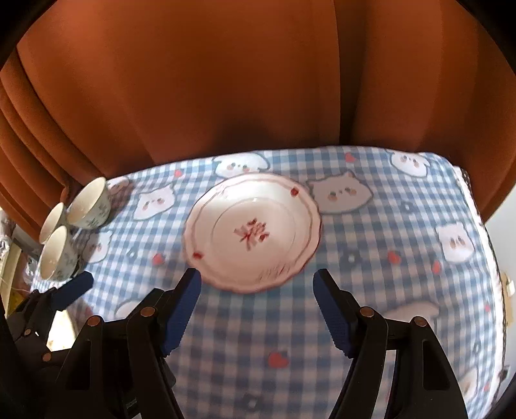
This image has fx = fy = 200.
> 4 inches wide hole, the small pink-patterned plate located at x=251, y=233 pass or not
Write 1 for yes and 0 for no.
0
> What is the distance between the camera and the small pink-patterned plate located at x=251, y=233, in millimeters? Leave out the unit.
267
